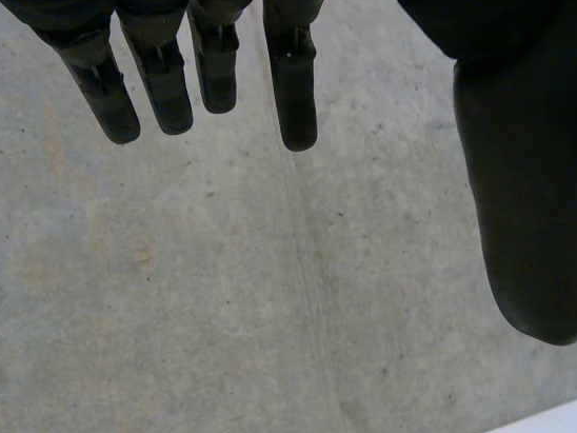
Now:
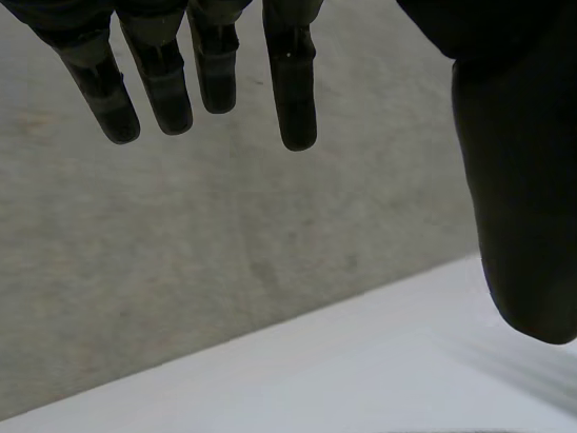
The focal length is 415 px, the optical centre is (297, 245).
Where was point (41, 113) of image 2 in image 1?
[149, 251]
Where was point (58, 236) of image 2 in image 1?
[150, 369]
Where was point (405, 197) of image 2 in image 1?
[504, 327]
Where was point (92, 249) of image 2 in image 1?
[181, 383]
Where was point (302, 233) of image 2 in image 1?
[394, 368]
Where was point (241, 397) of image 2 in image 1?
out of view
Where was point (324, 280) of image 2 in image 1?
[420, 422]
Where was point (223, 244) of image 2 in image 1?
[311, 380]
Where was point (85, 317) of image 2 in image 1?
out of view
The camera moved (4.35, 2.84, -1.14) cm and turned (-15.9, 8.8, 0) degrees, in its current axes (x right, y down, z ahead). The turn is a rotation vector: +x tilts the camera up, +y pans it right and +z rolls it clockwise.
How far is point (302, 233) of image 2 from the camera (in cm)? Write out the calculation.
In image 1: (394, 368)
Lens distortion: small
With the camera's turn undone = (394, 368) rotated by (15.9, -8.8, 0) degrees = (326, 248)
Disparity in x = 326 - 302 = 24 px
Pixels from centre = 326 - 297 = 29 px
Depth = (focal length * move right - pixels from centre * move ahead) / disparity = (415 * 4.35 - 29 * (-1.14)) / 24 = (1805.25 - (-33.06)) / 24 = 1838.31 / 24 = 76.6 cm
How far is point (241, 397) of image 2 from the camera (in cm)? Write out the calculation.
In image 1: out of view, so can't triangulate
Depth ~ 54.9 cm
